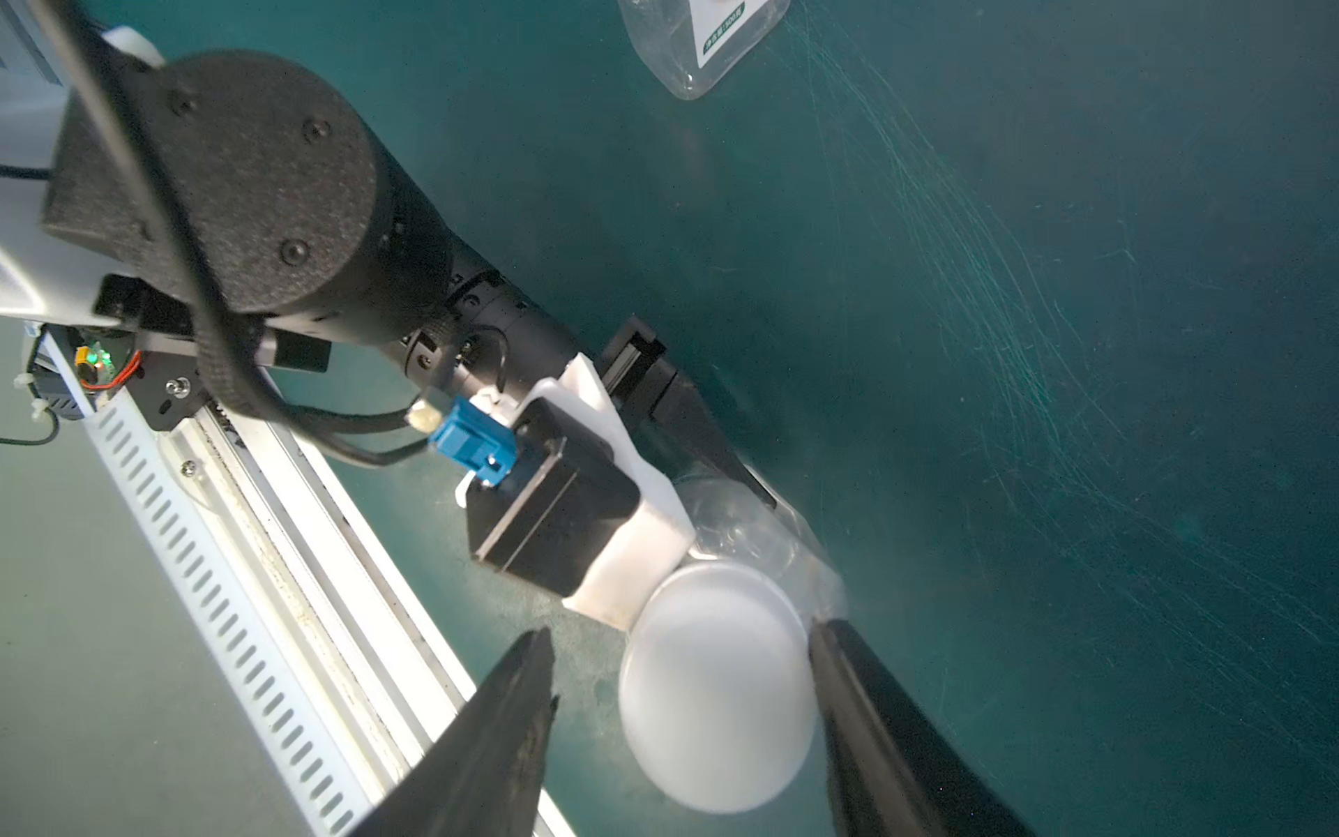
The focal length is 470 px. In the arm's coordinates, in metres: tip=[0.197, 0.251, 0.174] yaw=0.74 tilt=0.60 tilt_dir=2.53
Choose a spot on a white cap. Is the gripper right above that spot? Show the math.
White cap: pixel (718, 710)
Going straight down, the gripper lands at: (675, 652)
Gap right in the image ~ 0.009 m
Gap up in the image ~ -0.010 m
Image right, in the arm's axes = (cos(yaw), sin(yaw)) = (cos(0.74), sin(0.74)) = (0.738, 0.674)
Image up, in the arm's axes = (-sin(yaw), cos(yaw)) = (-0.674, 0.738)
Move = gap right * image right + gap up * image up = 0.009 * (0.738, 0.674) + (-0.010) * (-0.674, 0.738) = (0.013, -0.001) m
Target = tip + move = (0.197, 0.251) + (0.013, -0.001) = (0.210, 0.250) m
Distance to move = sqrt(0.013**2 + (-0.001)**2) = 0.013 m
Lined up (within 0.02 m)? 0.013 < 0.02, so yes
